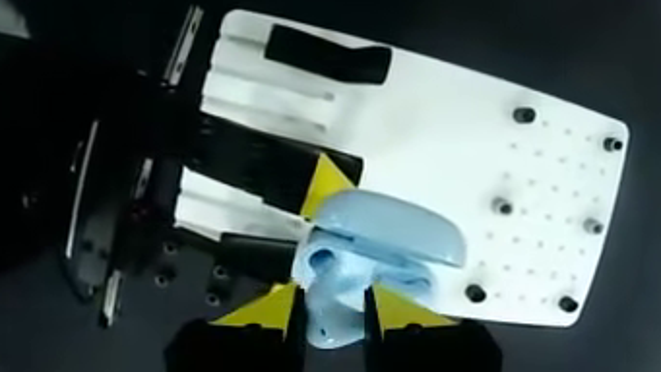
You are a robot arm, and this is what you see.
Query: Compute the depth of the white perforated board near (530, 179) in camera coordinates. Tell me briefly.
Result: Roughly 255 millimeters.
